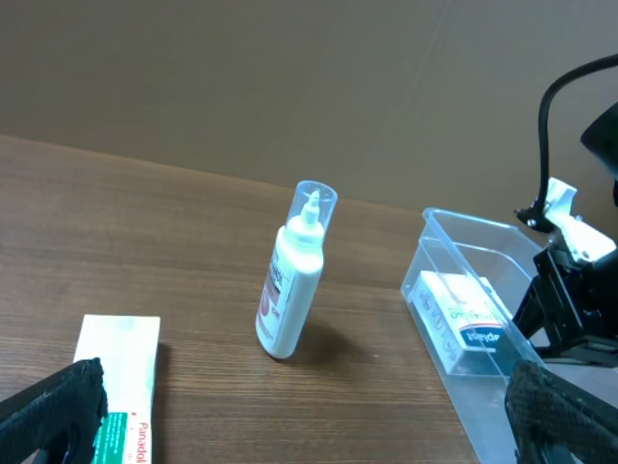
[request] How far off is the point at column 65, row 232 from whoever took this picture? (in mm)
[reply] Around 395 millimeters.
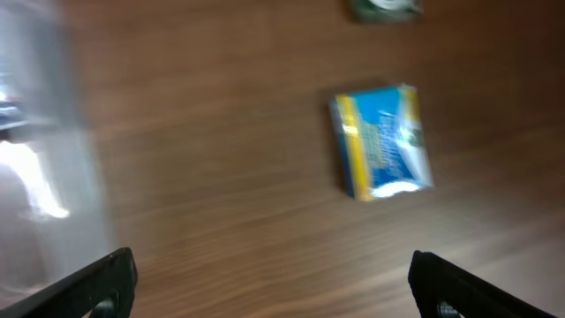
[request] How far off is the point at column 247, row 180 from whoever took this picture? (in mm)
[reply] Around 313 millimeters.
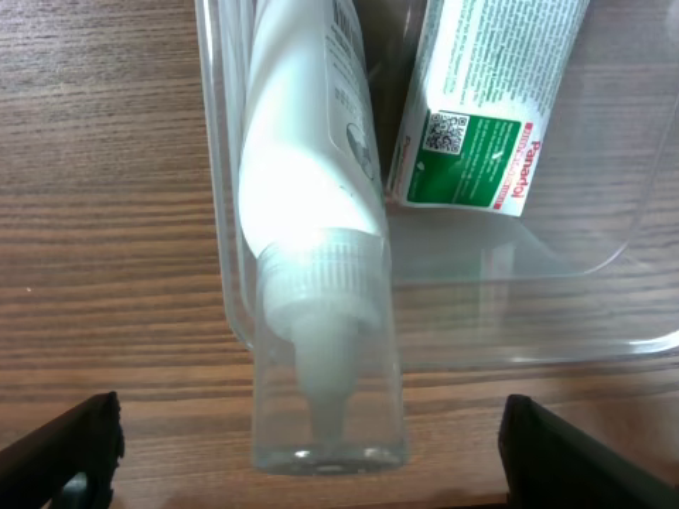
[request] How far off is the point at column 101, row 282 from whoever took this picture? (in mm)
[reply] Around 210 millimeters.
